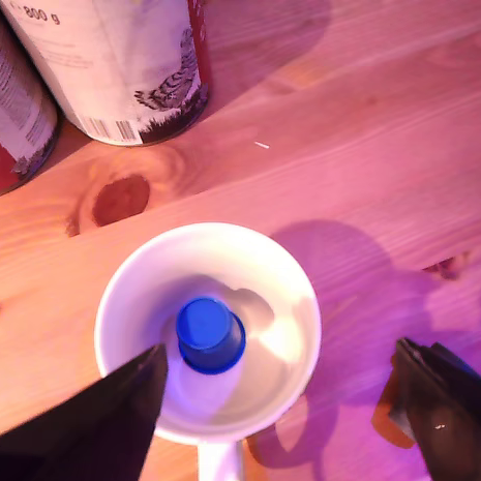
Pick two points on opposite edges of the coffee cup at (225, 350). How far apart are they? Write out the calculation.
Real size ~ 8.2 cm
Endpoints: (141, 246), (279, 417)
Size in pixels = sqrt((279 - 141)**2 + (417 - 246)**2) = 220 px
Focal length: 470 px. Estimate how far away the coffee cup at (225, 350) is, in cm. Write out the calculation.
Depth = focal length * real size / size in pixels = 470 * 8.2 / 220 = 17.5 cm
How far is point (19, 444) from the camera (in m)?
0.078
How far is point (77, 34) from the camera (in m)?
0.205
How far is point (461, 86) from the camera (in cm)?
30.8
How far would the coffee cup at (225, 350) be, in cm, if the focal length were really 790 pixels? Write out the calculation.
Depth = focal length * real size / size in pixels = 790 * 8.2 / 220 = 29.4 cm
